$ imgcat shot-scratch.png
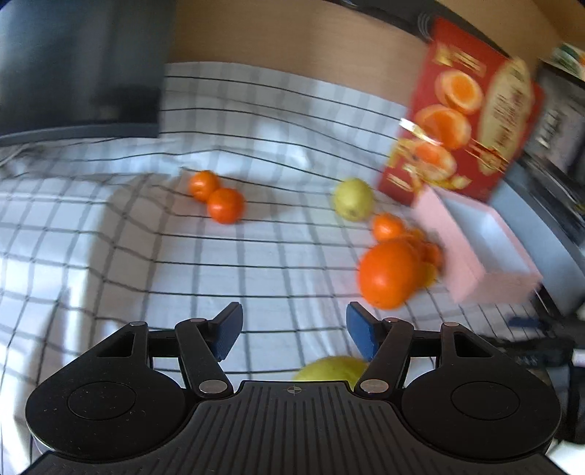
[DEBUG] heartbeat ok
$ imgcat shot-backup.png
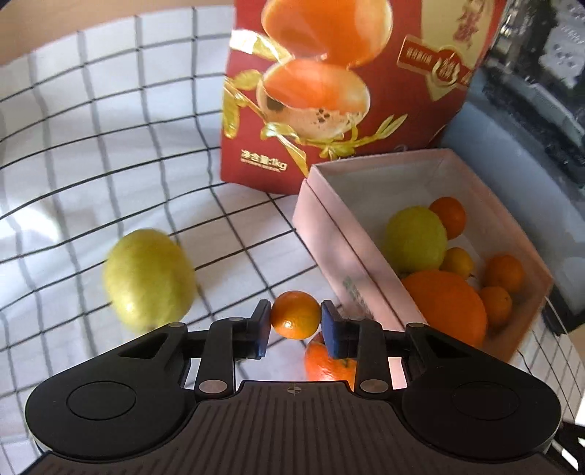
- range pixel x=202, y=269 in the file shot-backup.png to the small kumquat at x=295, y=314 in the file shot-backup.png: 0.099 metres.
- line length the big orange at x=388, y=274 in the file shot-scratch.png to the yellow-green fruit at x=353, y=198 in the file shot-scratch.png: 0.137 metres.
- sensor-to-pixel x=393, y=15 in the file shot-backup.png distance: 0.130 metres.
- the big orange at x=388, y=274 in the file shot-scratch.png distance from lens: 0.249 metres.
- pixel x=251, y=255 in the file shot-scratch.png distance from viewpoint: 0.299 metres.
